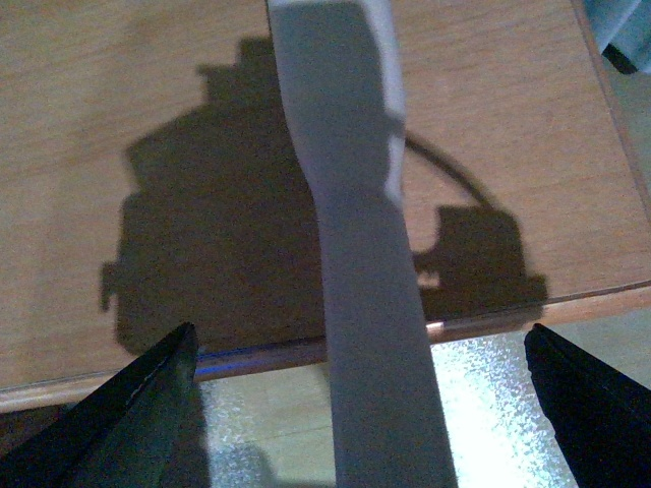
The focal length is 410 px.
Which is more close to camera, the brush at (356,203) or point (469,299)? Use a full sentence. Comparing how far the brush at (356,203) and point (469,299) are from the camera, the nearer is the brush at (356,203).
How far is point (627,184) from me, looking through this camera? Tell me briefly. Point (627,184) has a depth from the camera of 14.8 centimeters.
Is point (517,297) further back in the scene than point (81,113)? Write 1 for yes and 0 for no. 0
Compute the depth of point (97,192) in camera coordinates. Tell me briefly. The image puts point (97,192) at a depth of 18.6 centimeters.
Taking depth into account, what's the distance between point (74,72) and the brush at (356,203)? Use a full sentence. Measured in 3D, the distance from point (74,72) to the brush at (356,203) is 17.8 centimeters.
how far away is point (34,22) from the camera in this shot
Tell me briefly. The camera depth at point (34,22) is 21.2 centimeters.
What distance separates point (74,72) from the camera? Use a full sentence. In this image, the depth of point (74,72) is roughly 20.1 centimeters.
